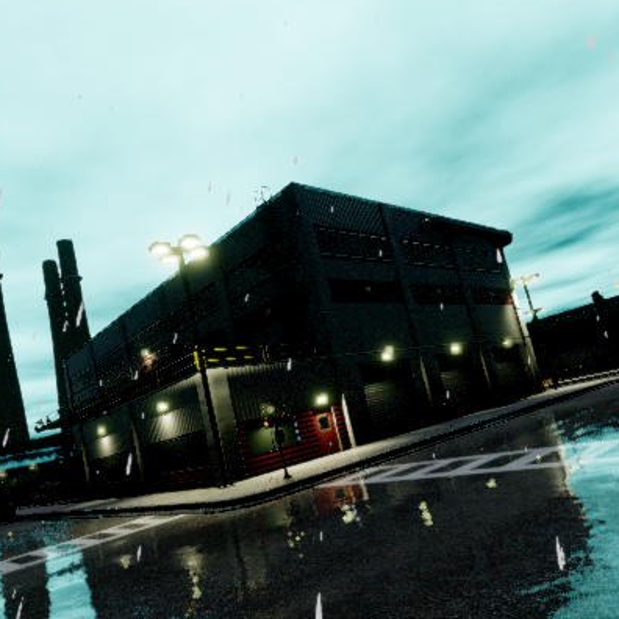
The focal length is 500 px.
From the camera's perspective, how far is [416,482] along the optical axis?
474 inches

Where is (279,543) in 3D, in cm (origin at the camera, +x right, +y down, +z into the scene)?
(-56, 420, 854)

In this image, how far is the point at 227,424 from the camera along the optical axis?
67.5 feet

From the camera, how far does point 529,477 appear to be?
975cm

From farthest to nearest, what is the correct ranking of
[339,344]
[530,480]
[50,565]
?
[339,344]
[50,565]
[530,480]

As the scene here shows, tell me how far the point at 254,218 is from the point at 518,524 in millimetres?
26888

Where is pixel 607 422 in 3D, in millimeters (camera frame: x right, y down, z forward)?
(9120, 3586, 15674)

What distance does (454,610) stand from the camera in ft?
14.4

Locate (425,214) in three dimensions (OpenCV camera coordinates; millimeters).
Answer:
(8514, -6777, 38647)

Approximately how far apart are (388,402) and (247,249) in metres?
12.9

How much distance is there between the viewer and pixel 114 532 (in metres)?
14.7

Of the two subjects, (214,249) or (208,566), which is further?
(214,249)

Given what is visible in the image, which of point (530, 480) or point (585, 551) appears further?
point (530, 480)

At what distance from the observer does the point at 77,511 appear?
76.2 feet

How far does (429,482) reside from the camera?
38.3ft

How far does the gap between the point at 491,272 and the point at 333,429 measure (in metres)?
24.7

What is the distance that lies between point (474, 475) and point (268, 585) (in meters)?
6.55

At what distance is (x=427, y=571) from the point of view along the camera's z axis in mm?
5570

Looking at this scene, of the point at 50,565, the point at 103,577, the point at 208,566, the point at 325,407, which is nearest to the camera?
the point at 208,566

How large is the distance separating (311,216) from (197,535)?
21.2m

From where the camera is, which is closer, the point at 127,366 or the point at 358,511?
the point at 358,511

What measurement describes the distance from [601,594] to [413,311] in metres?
29.3

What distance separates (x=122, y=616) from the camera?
20.1 feet
